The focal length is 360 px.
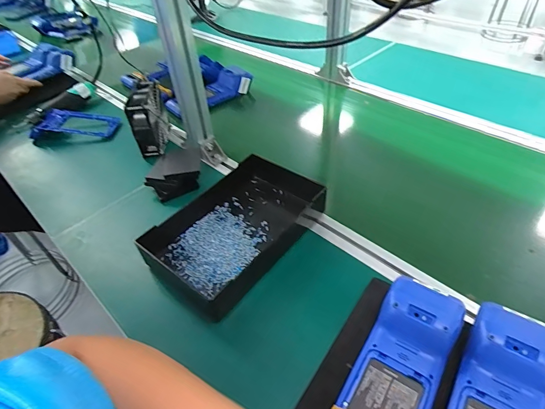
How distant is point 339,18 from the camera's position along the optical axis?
2.788 feet

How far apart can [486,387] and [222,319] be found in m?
0.303

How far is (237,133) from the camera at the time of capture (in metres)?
1.007

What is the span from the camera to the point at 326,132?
1.057m

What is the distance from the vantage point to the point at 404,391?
1.187 feet

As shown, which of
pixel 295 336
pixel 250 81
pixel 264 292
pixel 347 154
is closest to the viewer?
pixel 295 336

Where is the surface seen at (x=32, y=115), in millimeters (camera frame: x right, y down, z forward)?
(-544, -203, 810)

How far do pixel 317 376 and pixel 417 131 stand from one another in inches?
35.72

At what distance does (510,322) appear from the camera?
378mm

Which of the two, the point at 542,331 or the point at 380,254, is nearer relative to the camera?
the point at 542,331

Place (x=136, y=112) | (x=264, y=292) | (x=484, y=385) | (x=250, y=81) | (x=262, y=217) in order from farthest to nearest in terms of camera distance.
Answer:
(x=250, y=81), (x=136, y=112), (x=262, y=217), (x=264, y=292), (x=484, y=385)

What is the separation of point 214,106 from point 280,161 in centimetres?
30.8

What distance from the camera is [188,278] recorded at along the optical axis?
1.655 ft

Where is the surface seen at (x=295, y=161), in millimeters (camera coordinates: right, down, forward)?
(72, -136, 1134)

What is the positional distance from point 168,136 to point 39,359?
55.6cm

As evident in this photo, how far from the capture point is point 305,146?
3.651ft

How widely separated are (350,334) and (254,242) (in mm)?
194

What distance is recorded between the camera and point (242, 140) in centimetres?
103.1

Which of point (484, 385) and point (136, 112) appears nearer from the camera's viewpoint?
point (484, 385)

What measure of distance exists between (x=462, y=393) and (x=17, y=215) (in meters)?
1.089

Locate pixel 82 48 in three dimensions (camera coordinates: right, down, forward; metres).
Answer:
(-0.801, -0.656, 1.504)

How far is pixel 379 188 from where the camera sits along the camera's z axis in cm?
121.5

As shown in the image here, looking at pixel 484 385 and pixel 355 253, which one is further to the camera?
pixel 355 253
